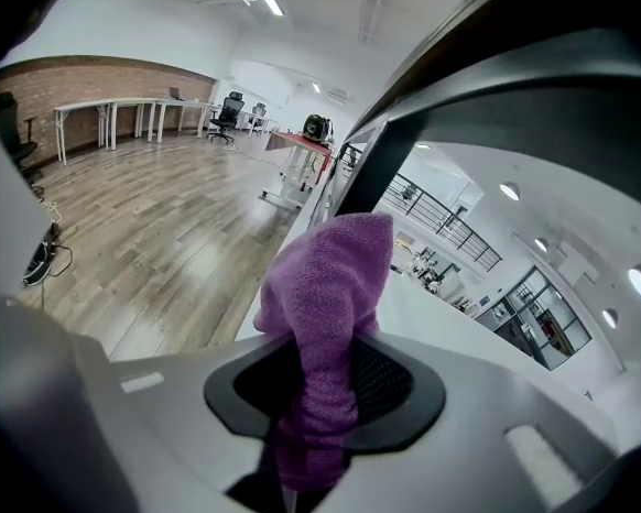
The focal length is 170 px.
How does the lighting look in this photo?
The room is brightly lit, with ceiling lights on and a few blown-out white areas.

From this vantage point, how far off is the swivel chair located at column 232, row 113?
About 2.9 m.

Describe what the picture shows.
A wide-angle view from a gripper shows a purple cloth in front of the camera, with a bright office of desks and chairs on the left and a railing and dark-framed glass panels on the right.

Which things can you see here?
A purple cloth, a gripper, office chairs, white desks, a wooden-looking floor, a brick wall, a dark railing and ceiling lights are in view.

